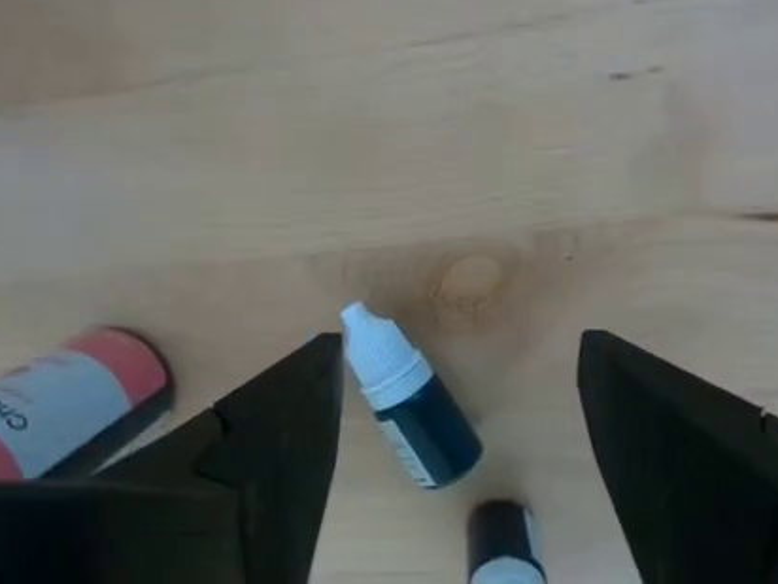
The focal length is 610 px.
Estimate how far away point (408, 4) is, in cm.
14.4
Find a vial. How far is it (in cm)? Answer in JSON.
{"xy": [416, 412], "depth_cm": 14.5}
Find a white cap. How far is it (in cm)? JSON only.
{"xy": [391, 367], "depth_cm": 14.6}
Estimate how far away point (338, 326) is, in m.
0.16
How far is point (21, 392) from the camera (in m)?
0.13
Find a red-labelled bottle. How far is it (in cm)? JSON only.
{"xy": [44, 424], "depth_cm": 12.7}
